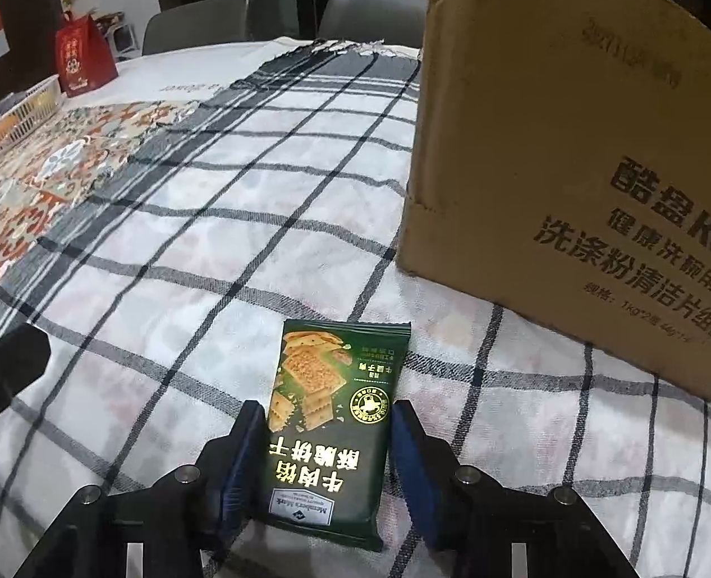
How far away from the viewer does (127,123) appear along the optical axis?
31.7 centimetres

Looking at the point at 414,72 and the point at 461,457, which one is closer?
the point at 461,457

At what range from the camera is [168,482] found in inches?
2.58

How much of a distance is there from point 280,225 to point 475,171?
0.12 meters

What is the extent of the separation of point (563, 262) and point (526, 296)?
0.03 meters

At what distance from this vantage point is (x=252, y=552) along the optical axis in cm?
9.3

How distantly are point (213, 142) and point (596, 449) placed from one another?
32.9cm

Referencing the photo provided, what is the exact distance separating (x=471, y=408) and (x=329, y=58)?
18.63 inches

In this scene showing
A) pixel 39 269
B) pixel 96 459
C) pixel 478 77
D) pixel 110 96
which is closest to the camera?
pixel 478 77

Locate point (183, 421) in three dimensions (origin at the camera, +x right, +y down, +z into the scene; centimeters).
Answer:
(-7.0, 5.4, 12.2)

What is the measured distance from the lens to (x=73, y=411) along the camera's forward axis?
0.12 metres

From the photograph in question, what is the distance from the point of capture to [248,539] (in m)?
0.10

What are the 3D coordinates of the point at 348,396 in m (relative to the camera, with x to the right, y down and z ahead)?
(-0.002, 0.037, 0.117)

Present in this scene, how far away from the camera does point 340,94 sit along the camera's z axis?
31.4cm

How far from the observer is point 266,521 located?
9.8 cm

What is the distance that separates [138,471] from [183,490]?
2.76 inches

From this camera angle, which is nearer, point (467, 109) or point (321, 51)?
point (467, 109)

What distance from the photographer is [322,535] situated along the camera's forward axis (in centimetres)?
9.7

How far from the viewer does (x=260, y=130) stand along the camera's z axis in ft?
0.87

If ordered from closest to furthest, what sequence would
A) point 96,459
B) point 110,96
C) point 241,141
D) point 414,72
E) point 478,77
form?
point 478,77, point 96,459, point 241,141, point 414,72, point 110,96

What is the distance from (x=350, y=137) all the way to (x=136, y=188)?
0.17 meters

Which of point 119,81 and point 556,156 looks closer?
point 556,156

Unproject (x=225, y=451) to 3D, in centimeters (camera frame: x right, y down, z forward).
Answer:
(-3.5, 4.4, 8.3)
